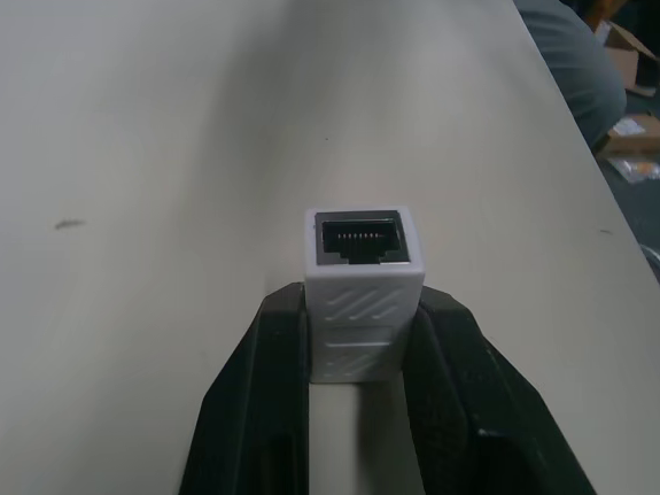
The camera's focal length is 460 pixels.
1. How far into the scene is the coupler seen at x=362, y=286, counting from the camera? (in cm) Answer in JSON.
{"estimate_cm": 7.7}
2. How far into the scene is the point at x=396, y=178, counting from the camera? (in cm) Answer in JSON.
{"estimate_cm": 14.8}
3. How far into the scene is the point at x=428, y=426, counting from the camera? (in cm) Answer in JSON.
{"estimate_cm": 7.3}
4. How far into the scene is the point at x=405, y=352, counting from the camera? (in cm) Answer in JSON.
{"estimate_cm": 8.8}
5. How far into the scene is the point at x=405, y=32, counting from the camera? (in cm) Answer in JSON.
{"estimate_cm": 21.7}
6. How far into the scene is the point at x=413, y=102, counting from the camera? (in cm) Answer in JSON.
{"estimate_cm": 17.8}
7. Find the depth of the point at x=327, y=424. (in cm) Answer in JSON.
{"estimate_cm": 9.2}
